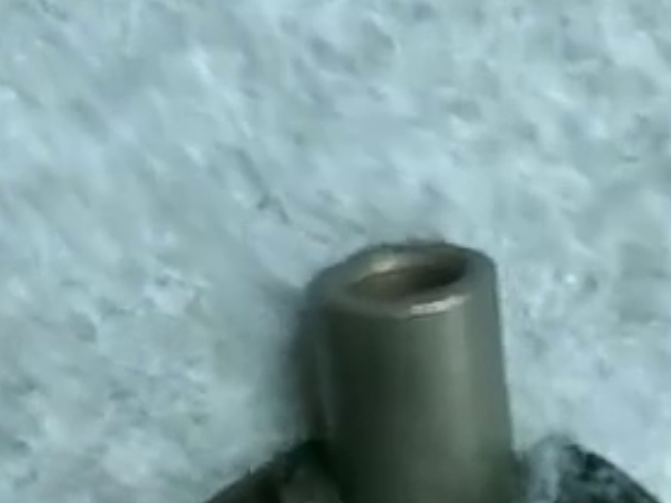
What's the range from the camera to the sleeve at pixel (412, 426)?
10.2 centimeters
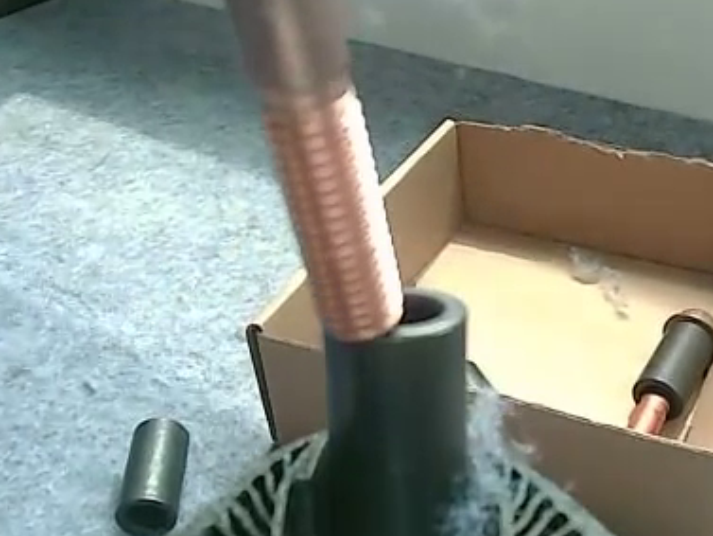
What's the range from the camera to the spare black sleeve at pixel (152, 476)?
26.3 centimeters
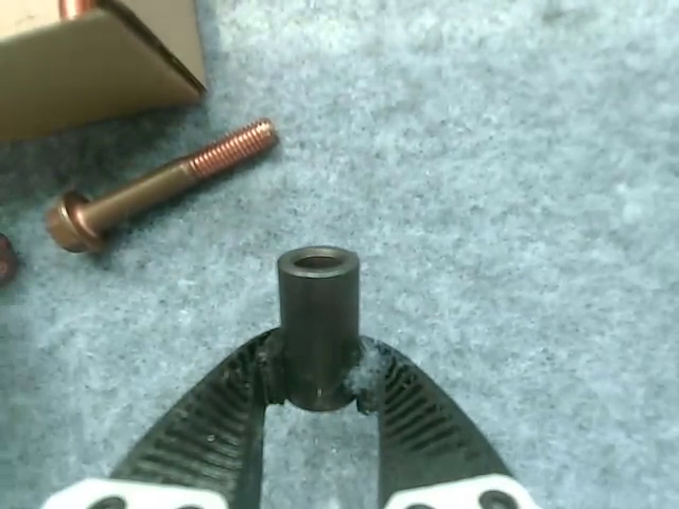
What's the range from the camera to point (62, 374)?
15.8 centimeters
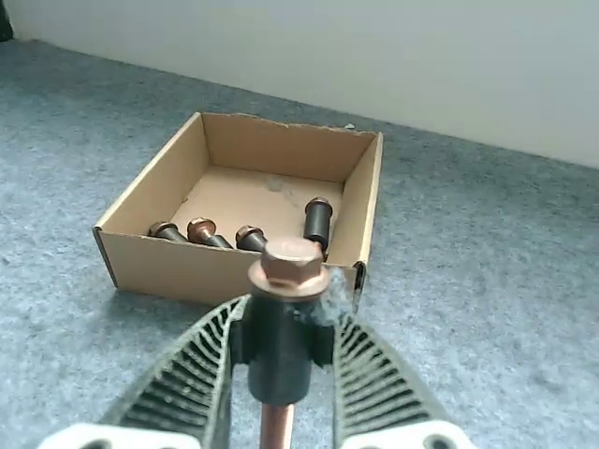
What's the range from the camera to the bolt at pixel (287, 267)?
10.4 centimeters
